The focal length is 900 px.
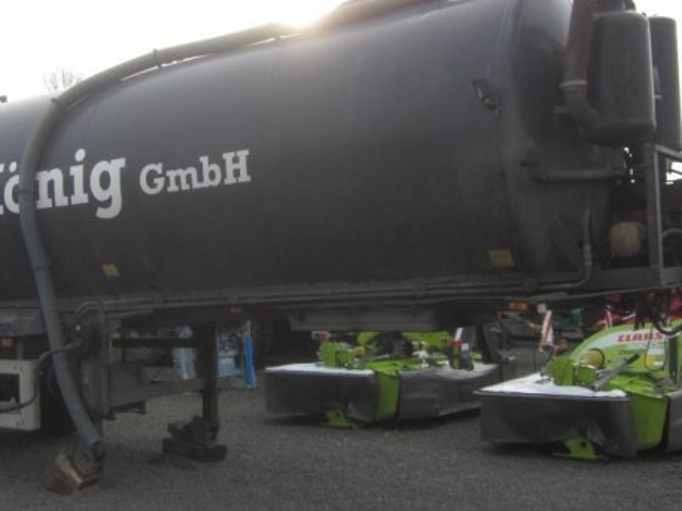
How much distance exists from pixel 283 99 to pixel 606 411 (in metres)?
3.88

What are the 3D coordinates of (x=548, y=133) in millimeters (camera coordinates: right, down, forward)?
(1085, -645, 4869)

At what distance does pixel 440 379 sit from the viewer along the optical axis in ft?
32.1

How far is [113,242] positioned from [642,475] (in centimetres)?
438

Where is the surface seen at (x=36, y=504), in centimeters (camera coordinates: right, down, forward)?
(-214, 175, 611)

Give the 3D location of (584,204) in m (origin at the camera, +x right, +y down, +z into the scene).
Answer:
(1.31, -0.28, 5.05)

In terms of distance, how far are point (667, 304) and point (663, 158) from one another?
865 millimetres

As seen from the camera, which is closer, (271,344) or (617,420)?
(617,420)

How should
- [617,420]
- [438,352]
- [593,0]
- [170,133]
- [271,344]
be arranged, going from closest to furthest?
[593,0] → [170,133] → [617,420] → [438,352] → [271,344]

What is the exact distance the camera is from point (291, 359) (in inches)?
633

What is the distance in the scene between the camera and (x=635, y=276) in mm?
4975

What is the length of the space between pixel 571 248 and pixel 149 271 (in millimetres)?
2816

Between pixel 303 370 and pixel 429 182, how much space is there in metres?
5.07

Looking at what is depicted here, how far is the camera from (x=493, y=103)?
4.68m

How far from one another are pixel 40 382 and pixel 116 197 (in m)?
1.74

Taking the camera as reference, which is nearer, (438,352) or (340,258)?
(340,258)

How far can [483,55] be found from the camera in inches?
189

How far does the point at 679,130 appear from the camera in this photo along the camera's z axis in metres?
5.66

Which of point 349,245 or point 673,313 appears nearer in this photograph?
point 349,245

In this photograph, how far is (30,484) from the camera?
673 cm

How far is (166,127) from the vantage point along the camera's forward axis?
594 cm

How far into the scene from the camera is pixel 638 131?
192 inches

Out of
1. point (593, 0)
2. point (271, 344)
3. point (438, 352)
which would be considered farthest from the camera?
point (271, 344)
